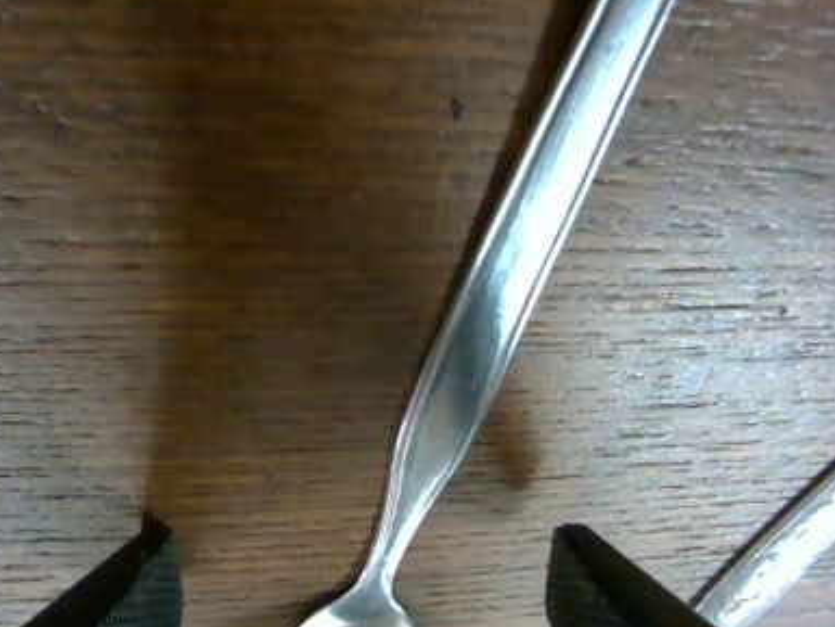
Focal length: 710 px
Q: If you want to line up with the utensil handle near column 779, row 558, is it a left or a right move? Reply in plain English.
A: The answer is right.
Q: How far back from the lens is the utensil handle near column 779, row 558? Round it. Reply in plain English.
A: The utensil handle near column 779, row 558 sits about 0.11 m away.
